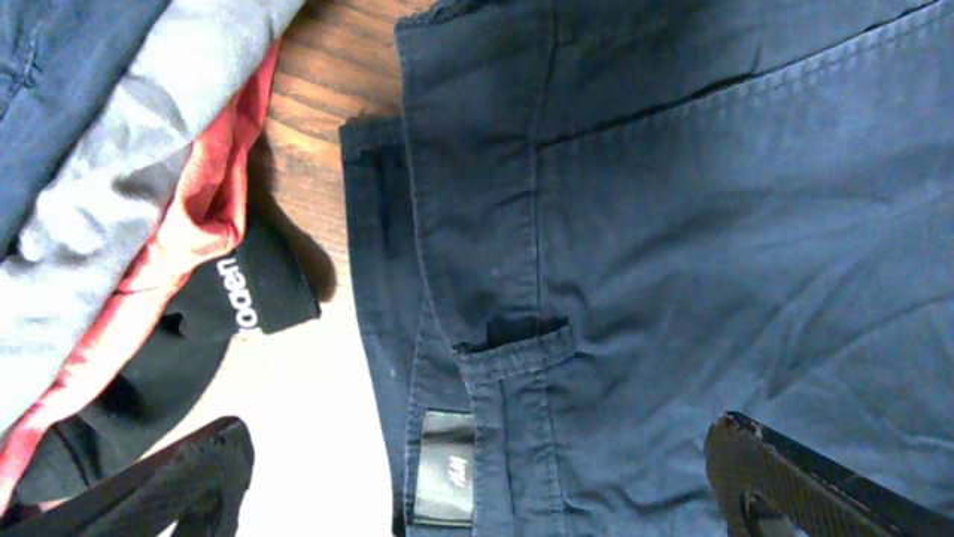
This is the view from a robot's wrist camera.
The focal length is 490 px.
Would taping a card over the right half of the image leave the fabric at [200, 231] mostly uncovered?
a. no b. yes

b.

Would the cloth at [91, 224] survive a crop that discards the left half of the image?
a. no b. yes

a.

